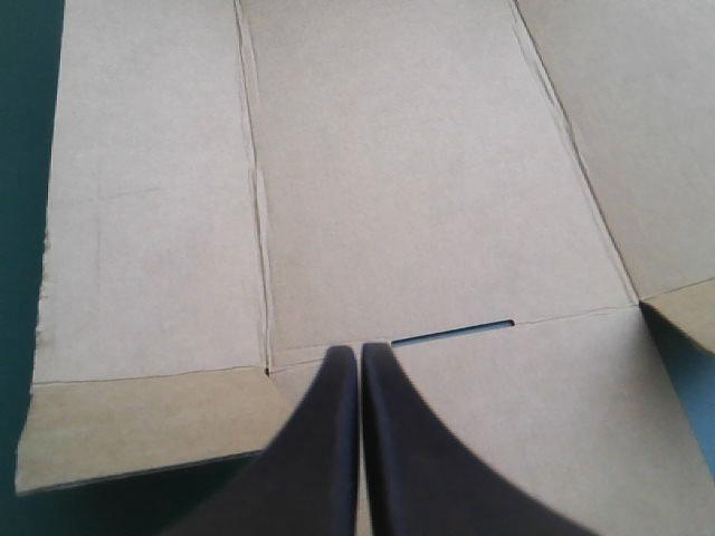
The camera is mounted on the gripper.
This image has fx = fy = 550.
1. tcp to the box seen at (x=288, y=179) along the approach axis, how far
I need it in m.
Roughly 0.184 meters.
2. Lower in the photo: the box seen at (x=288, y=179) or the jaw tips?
The jaw tips.
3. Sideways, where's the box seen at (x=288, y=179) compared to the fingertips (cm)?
Left by 3.4 centimeters.
